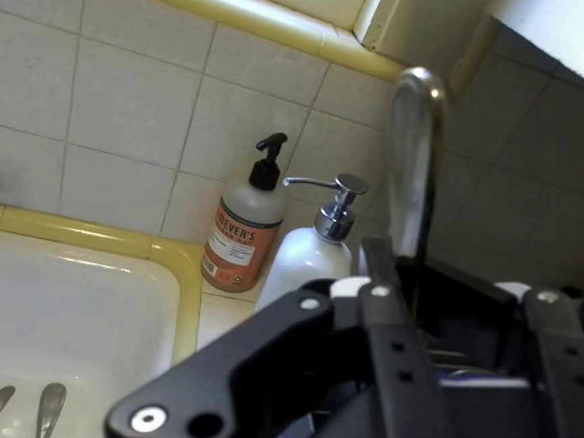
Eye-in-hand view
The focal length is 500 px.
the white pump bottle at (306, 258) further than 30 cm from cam yes
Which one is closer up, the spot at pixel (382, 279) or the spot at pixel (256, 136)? the spot at pixel (382, 279)
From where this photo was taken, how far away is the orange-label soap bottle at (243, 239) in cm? 49.8 cm
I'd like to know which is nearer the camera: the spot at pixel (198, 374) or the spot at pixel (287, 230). the spot at pixel (198, 374)
